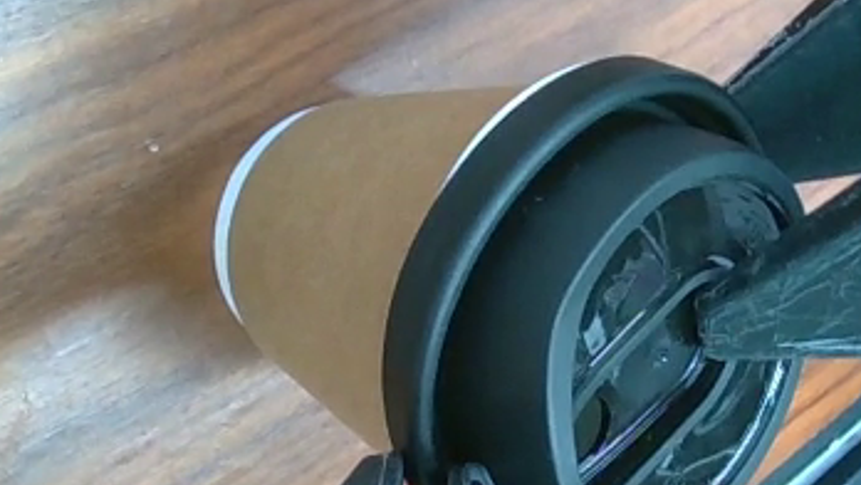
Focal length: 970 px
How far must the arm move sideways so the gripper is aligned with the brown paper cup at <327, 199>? I'd say 1.7cm to the left.
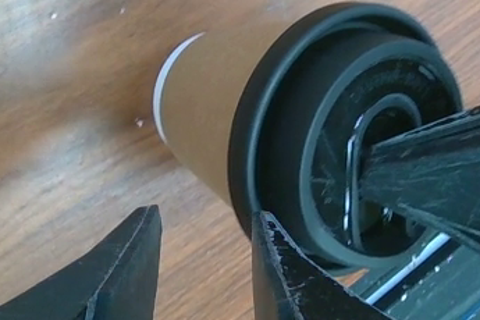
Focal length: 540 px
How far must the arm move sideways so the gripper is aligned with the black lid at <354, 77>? I'd say 4.1cm to the right.
